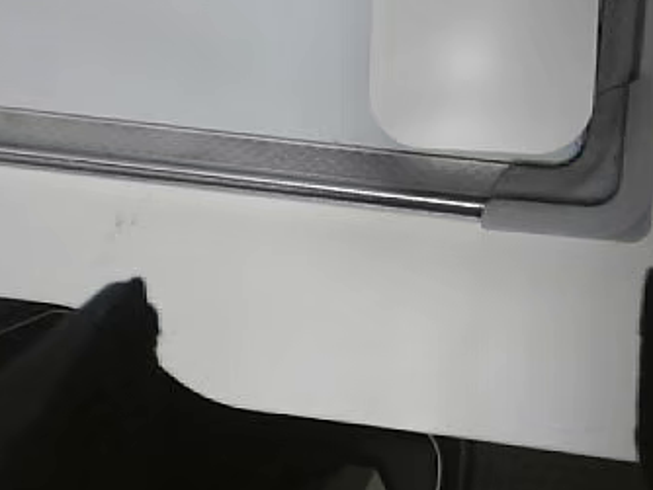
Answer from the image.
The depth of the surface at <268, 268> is 30 centimeters.
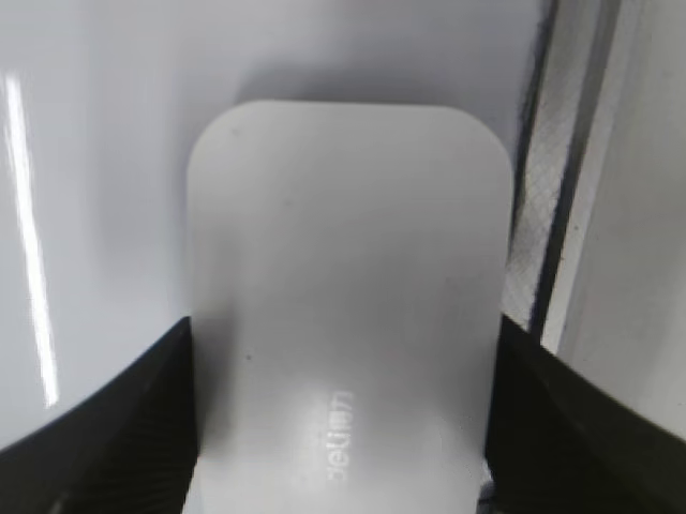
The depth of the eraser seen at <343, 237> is 10 centimeters.
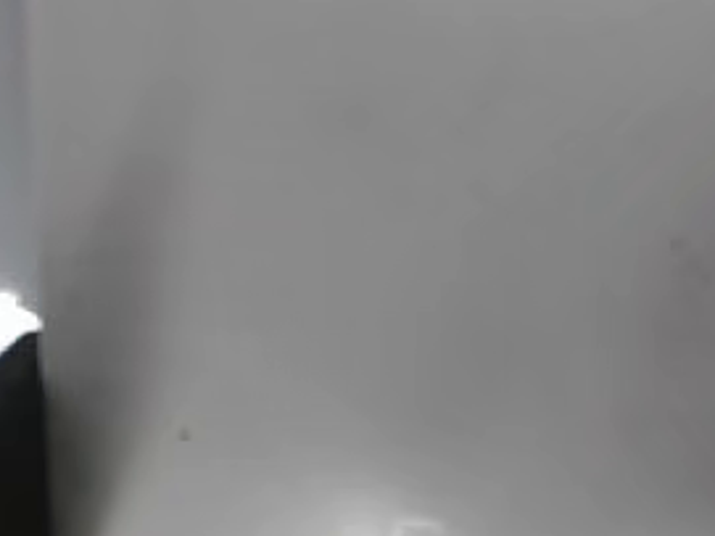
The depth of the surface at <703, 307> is 10 centimeters.
